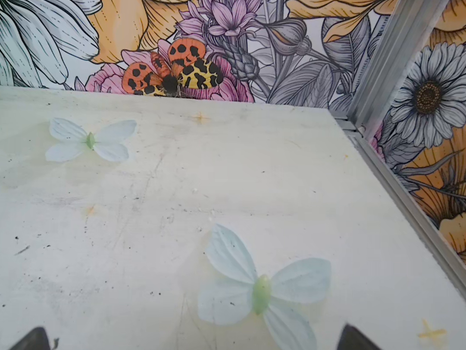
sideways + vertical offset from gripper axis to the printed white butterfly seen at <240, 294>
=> right 3.7 centimeters and down 8.4 centimeters
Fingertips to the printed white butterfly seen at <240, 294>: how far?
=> 13.2 centimeters
